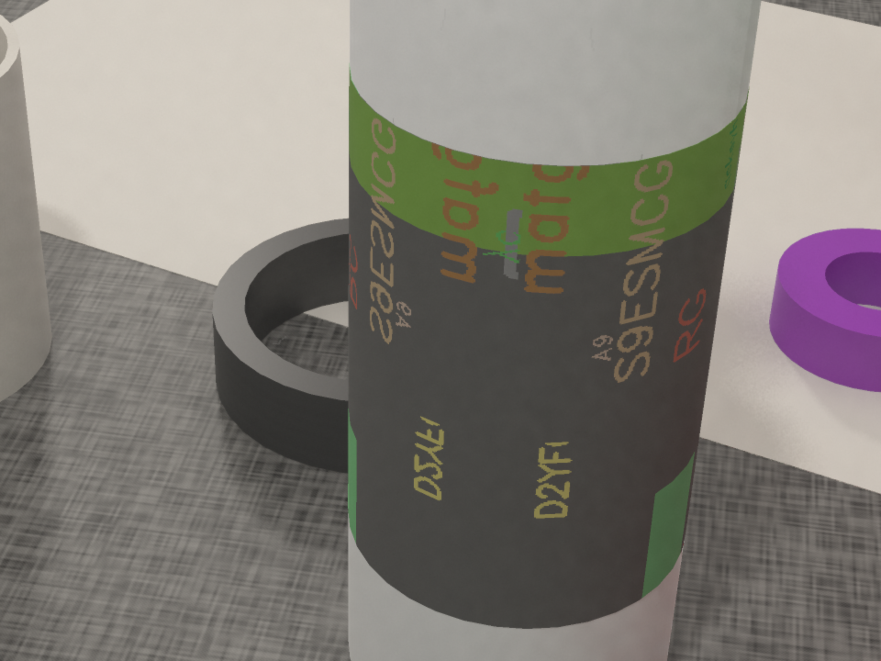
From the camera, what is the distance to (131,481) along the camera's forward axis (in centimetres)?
47.0

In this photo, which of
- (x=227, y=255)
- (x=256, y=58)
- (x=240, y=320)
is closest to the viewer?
(x=240, y=320)

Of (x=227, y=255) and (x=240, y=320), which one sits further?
(x=227, y=255)

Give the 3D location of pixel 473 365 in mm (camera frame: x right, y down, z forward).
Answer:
(6, 7, 337)

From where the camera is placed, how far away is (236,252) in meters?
0.565

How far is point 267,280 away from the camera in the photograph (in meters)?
0.517

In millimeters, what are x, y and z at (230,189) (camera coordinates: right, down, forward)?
(-70, -47, 597)

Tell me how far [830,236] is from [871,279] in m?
0.018

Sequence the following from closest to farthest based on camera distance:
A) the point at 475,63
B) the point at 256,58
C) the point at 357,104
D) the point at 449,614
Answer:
the point at 475,63
the point at 357,104
the point at 449,614
the point at 256,58

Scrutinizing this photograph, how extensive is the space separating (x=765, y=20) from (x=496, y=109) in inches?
17.38

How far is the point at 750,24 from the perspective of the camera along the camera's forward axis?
31.8cm

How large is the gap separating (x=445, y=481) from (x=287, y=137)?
0.967 ft

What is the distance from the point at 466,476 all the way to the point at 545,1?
0.336 feet

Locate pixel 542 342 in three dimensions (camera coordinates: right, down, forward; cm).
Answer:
(1.9, 0.2, 33.1)

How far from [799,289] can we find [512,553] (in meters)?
0.193

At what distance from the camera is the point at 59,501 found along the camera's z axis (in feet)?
1.518

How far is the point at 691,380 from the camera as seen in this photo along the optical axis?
0.356m

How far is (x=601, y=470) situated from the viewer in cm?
35.1

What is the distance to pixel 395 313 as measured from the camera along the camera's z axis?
1.123 feet

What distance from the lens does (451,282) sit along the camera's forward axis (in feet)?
1.079

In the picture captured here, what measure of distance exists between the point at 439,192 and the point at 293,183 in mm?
287

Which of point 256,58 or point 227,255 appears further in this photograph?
point 256,58

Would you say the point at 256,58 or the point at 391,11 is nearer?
the point at 391,11
